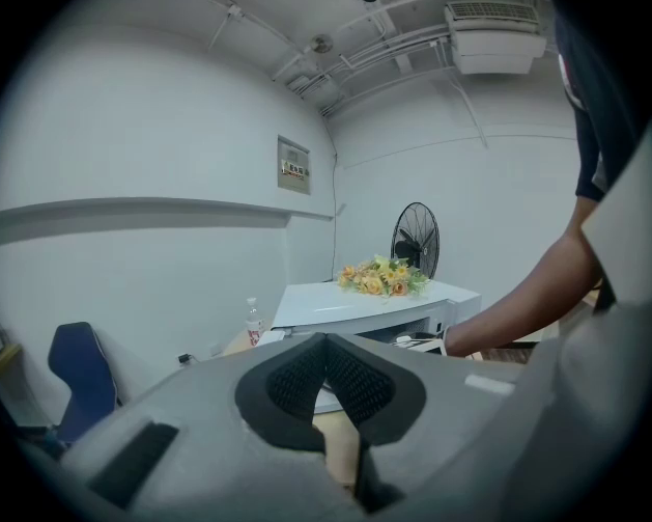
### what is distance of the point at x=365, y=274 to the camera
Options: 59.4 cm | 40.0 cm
40.0 cm

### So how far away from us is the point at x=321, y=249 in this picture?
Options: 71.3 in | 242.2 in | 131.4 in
71.3 in

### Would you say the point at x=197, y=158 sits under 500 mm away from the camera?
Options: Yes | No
No

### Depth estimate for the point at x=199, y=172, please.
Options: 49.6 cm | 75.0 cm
75.0 cm

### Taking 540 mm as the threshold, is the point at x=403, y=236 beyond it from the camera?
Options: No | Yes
Yes

